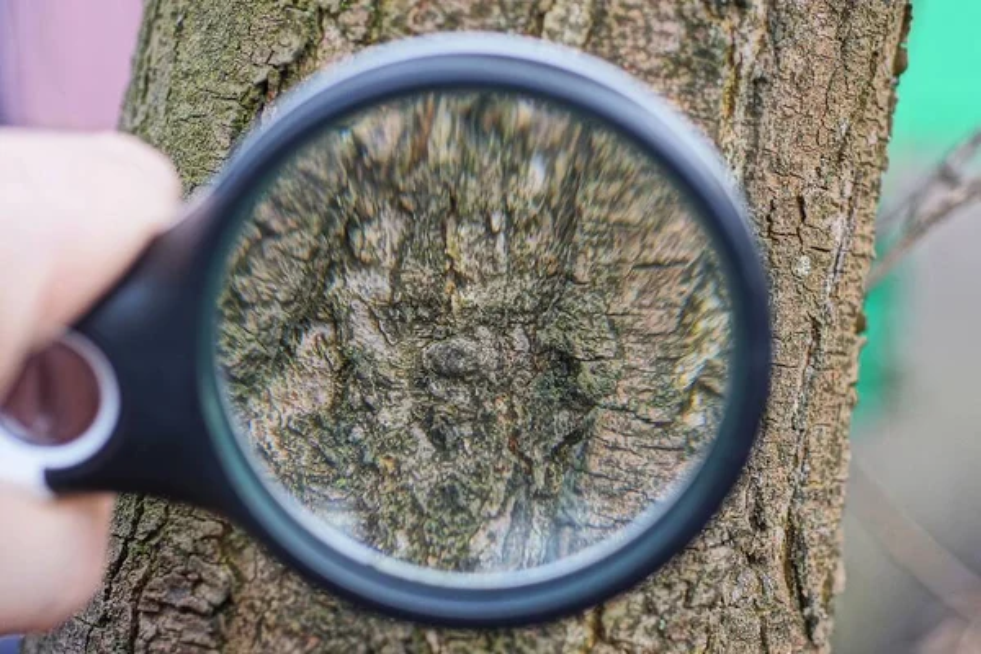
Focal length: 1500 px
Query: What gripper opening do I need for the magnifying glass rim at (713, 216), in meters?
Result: Approximately 0.080 meters.
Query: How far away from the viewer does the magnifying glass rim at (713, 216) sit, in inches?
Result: Approximately 8.0 inches.
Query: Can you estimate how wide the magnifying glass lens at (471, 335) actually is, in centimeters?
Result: Approximately 7.1 centimeters.
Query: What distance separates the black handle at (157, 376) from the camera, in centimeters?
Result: Approximately 21.0 centimeters.
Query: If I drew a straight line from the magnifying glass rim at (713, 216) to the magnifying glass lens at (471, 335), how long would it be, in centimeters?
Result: Approximately 4.3 centimeters.
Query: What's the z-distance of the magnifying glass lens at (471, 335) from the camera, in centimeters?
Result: Approximately 22.6 centimeters.
